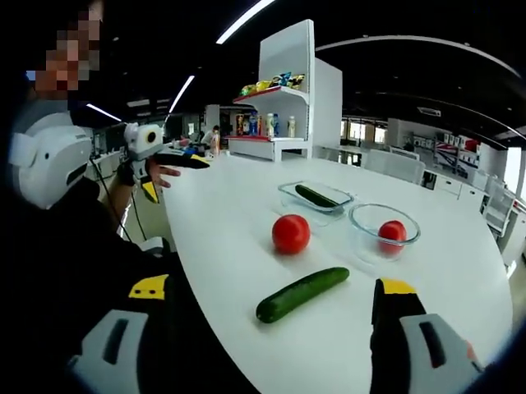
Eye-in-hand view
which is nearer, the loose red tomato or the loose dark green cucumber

The loose dark green cucumber

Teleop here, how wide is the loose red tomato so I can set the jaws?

6.9 centimetres

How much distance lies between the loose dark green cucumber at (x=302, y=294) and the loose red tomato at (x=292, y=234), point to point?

11.6 centimetres

